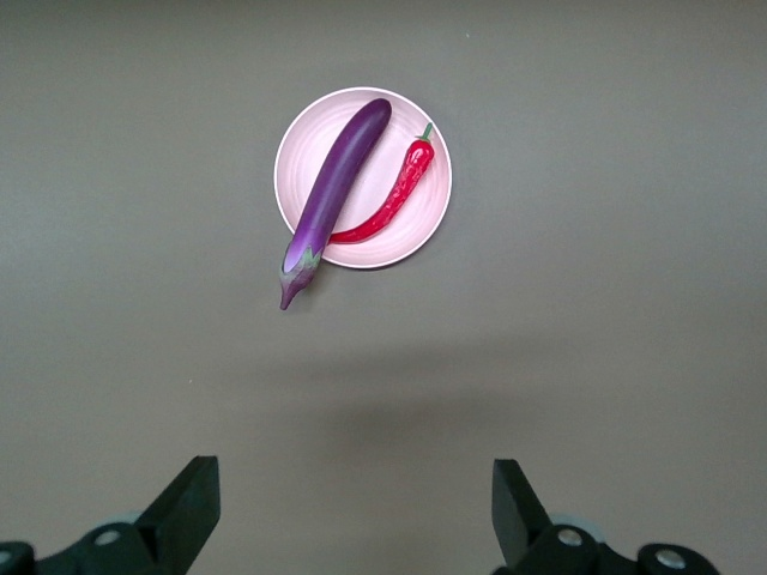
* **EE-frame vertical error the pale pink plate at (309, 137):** Up: 20.6 centimeters
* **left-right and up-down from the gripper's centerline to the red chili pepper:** Right: 4.5 centimeters and up: 18.0 centimeters
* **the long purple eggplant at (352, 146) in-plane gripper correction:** Left: 2.7 centimeters and up: 18.8 centimeters
